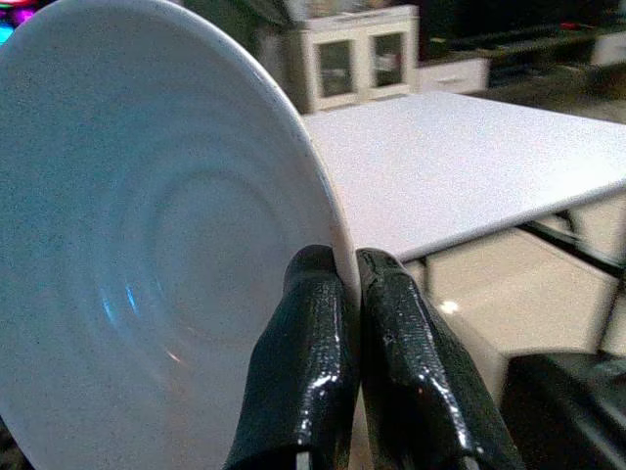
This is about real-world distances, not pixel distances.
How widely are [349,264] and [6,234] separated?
13.1cm

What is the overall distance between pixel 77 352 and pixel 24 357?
0.055 ft

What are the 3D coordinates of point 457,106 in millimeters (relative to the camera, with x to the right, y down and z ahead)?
(310, -266, 851)

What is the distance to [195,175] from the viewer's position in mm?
135

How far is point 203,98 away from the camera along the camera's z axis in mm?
113

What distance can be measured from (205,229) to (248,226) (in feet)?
0.07

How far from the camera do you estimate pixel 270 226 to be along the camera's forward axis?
12.4 centimetres

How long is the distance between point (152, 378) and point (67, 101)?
10.2cm

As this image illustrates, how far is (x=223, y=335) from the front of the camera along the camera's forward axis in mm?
146

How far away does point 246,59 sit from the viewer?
0.235 ft

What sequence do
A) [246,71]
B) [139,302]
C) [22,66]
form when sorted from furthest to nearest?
[139,302], [22,66], [246,71]

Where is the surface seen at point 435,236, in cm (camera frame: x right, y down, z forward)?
(12.2, 0.6, 39.4)

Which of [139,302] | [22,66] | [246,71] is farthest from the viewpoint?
[139,302]

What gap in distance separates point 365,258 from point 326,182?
0.02 meters

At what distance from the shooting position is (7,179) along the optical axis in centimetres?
13.1

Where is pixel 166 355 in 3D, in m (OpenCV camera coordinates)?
(-0.056, 0.048, 0.152)

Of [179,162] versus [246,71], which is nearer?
[246,71]

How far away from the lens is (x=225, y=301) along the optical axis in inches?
5.60

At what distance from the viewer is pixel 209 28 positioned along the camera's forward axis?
0.07 m

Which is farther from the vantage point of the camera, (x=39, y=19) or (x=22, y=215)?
(x=22, y=215)

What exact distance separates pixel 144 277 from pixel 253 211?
0.06 m

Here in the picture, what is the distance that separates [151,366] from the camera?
5.98 inches
